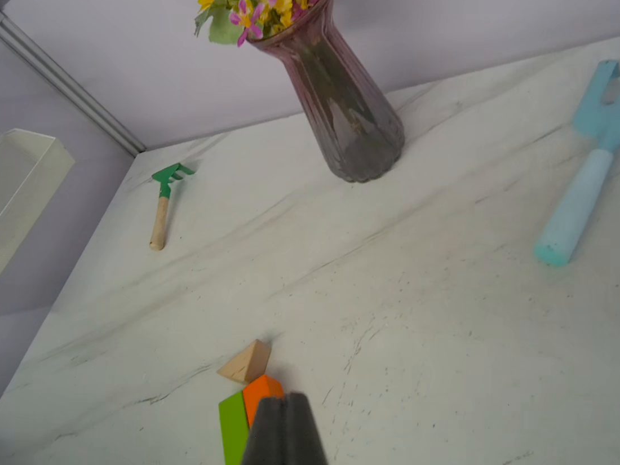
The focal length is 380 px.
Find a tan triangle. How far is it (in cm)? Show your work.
Position in the image: (246, 366)
Endpoints: (230, 379), (270, 348)
Span in the image = √((270 - 230)² + (379 - 348)²) = 51 px
Actual span ≈ 5.1 cm
Depth = focal length × actual span / span in the image = 380 × 5.1 / 51 = 38.0 cm
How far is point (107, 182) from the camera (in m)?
0.885
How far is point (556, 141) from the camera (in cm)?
37.3
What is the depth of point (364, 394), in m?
0.342
